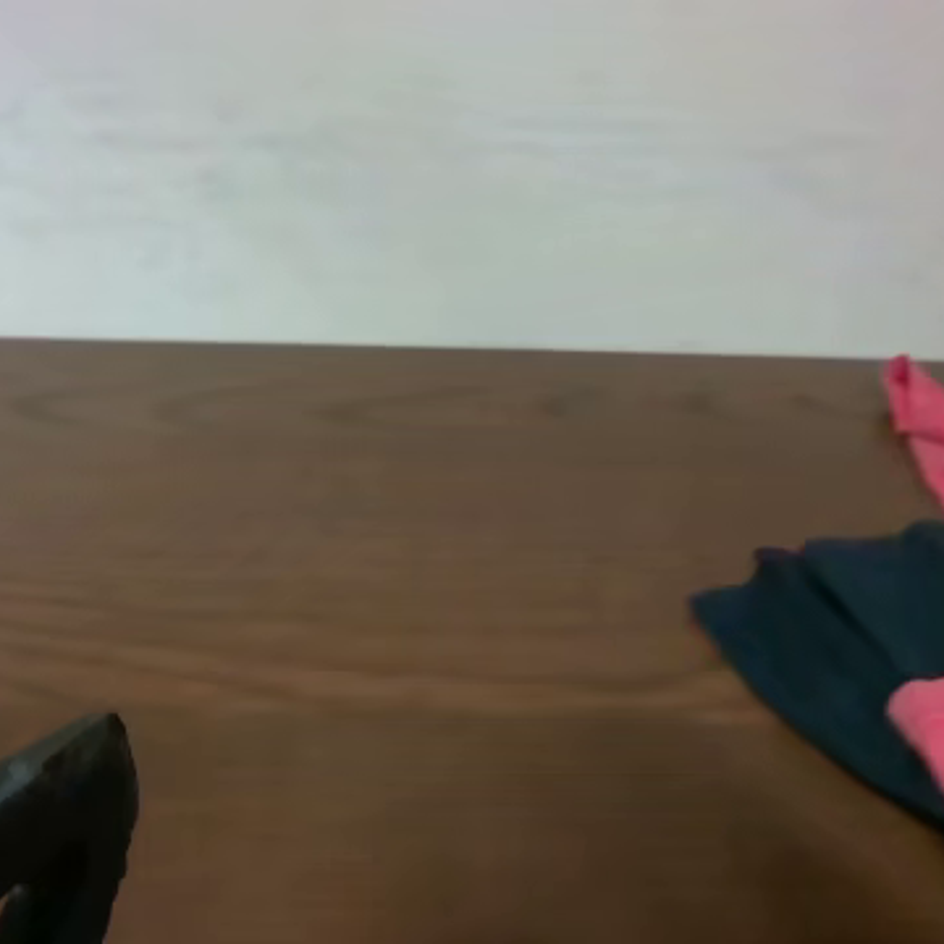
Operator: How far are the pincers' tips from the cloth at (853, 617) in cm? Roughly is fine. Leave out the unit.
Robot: 29
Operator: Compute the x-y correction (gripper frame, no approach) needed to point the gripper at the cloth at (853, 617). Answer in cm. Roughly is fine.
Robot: right: 13, down: 13
